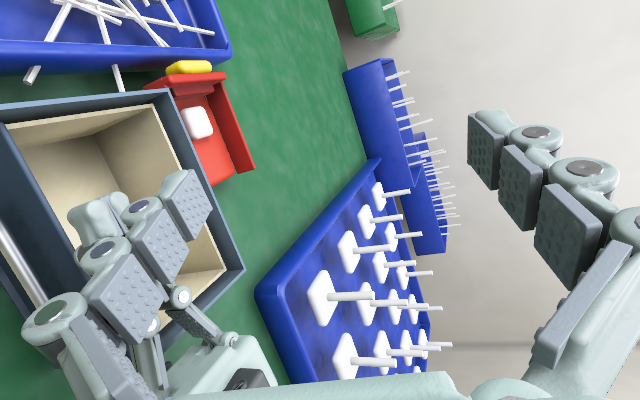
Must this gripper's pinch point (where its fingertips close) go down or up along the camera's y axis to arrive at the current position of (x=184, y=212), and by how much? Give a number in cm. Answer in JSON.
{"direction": "down", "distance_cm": 2.0}

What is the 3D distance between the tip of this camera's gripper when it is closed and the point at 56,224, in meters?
0.183

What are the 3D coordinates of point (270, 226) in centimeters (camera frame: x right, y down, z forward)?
(-8.5, 4.5, 58.6)

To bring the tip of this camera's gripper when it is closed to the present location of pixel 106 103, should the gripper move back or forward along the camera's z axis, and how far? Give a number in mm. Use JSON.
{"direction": "forward", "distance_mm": 113}

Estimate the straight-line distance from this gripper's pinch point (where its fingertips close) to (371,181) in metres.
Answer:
0.996

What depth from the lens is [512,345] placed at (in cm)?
197.7

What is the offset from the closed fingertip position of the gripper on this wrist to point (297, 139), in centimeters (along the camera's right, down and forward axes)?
(-5.2, -11.5, 58.9)

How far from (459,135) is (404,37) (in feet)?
1.757

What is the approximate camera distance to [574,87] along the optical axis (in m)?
1.450

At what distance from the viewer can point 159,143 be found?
1.013 feet

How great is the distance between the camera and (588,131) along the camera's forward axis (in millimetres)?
1488

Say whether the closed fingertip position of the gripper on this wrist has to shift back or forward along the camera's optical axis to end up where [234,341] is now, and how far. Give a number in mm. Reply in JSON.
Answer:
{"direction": "forward", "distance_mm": 94}

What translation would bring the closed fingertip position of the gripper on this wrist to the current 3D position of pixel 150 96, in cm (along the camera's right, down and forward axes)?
(-14.8, -7.3, 14.3)

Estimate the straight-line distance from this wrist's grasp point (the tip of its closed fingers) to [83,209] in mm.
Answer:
135

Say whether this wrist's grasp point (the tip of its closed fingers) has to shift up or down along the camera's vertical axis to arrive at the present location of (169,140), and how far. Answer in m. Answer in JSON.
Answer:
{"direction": "up", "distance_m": 0.040}

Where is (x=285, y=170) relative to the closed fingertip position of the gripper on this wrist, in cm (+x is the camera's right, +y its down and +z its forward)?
(-7.1, -4.2, 51.9)

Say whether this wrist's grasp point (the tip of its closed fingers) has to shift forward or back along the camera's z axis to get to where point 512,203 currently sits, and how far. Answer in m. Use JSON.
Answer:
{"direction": "back", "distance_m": 0.039}

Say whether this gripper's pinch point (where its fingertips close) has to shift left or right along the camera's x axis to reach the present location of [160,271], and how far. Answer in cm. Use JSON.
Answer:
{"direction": "left", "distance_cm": 6.0}

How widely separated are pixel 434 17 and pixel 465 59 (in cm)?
23.4

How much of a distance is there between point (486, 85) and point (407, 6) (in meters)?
0.509
